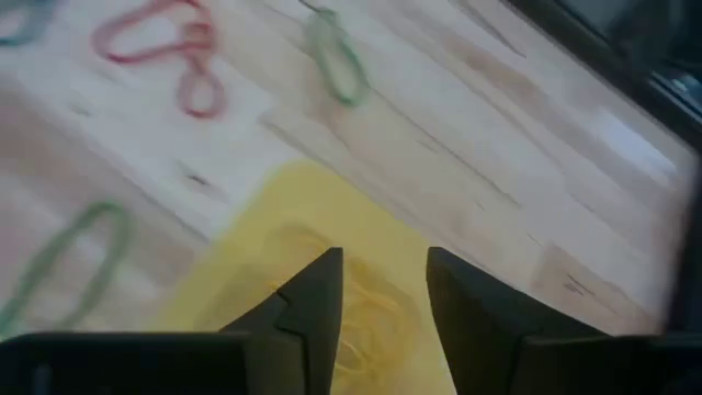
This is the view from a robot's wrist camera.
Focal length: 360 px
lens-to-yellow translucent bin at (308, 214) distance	22 cm
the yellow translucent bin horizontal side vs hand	left
